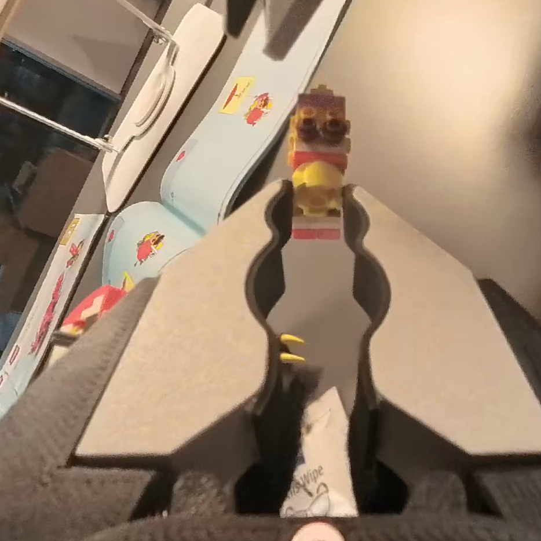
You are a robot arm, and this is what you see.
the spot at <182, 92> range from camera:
0.45 m
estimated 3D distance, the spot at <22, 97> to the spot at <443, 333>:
4.47 m
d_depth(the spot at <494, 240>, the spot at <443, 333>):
0.07 m
